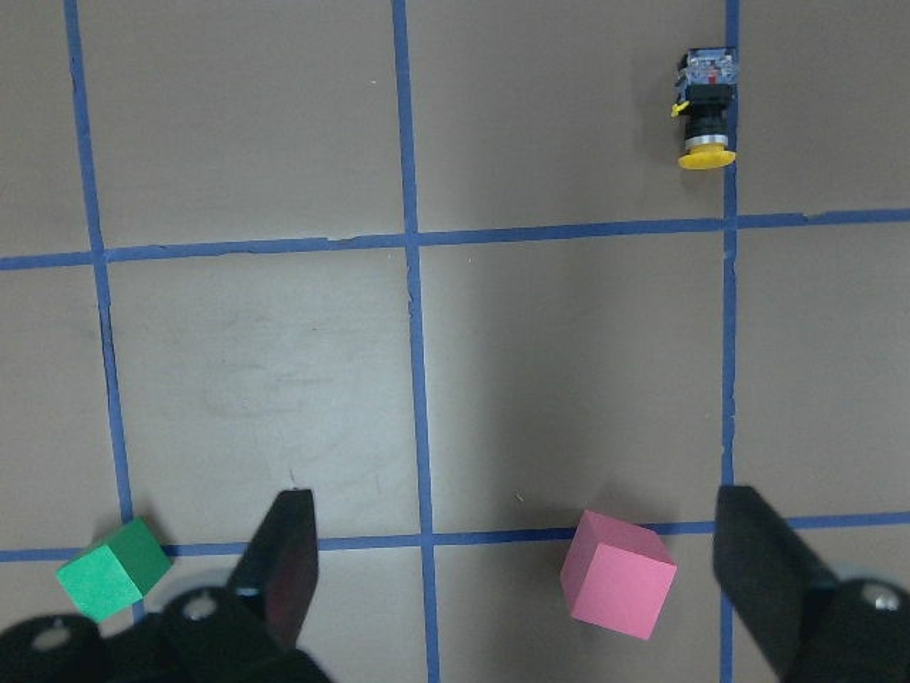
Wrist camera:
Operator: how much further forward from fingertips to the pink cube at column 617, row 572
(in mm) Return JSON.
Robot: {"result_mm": 278}
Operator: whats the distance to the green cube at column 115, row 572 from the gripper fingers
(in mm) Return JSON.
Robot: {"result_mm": 448}
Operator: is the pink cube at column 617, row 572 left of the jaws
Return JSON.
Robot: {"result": false}
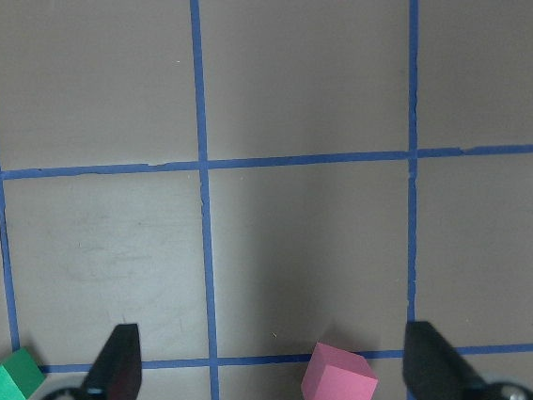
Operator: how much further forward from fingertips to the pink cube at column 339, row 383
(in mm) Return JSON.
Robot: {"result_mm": 279}
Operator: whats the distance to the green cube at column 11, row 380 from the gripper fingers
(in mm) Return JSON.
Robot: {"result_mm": 449}
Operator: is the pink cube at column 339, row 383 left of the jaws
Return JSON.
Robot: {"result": false}
